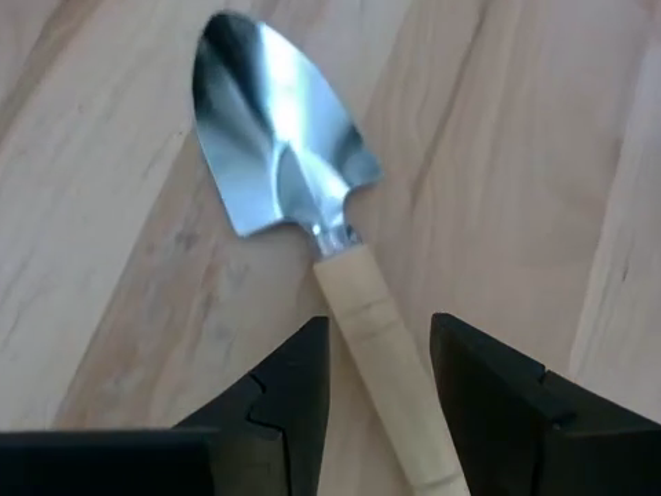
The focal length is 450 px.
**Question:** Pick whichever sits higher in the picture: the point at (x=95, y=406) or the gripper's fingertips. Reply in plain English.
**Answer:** In the picture, the gripper's fingertips appear higher than the point at (x=95, y=406).

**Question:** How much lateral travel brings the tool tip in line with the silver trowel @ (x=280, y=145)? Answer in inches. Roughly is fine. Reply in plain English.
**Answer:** With respect to the gripper tips, the lateral displacement of the silver trowel @ (x=280, y=145) is 1 inch left.

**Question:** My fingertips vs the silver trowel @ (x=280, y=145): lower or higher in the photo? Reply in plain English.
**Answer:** The fingertips are lower in the photo.

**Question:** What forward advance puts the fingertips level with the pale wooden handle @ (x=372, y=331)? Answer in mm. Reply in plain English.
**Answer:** Projected onto the approach axis, the distance from the fingertips to the pale wooden handle @ (x=372, y=331) comes to 16 millimetres.

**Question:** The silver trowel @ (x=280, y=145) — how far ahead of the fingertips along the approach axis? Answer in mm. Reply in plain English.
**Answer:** Measured along the approach axis, the fingertips are short of the silver trowel @ (x=280, y=145) by 40 millimetres.

